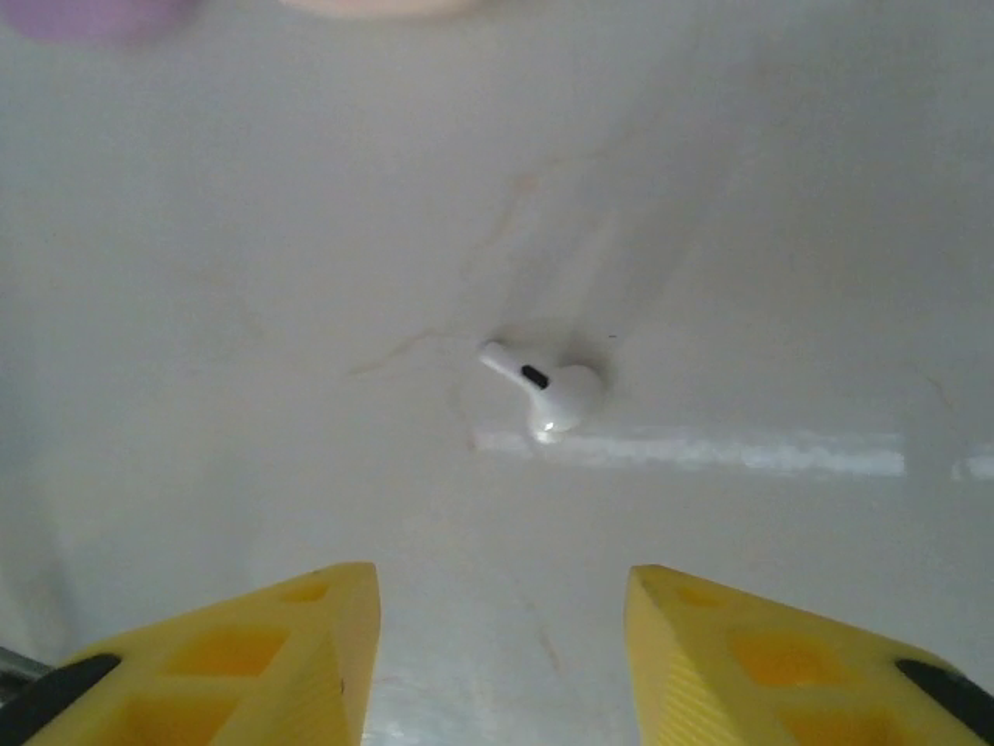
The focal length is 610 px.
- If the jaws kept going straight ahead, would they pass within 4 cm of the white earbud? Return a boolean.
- true
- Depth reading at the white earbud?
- about 15.7 cm
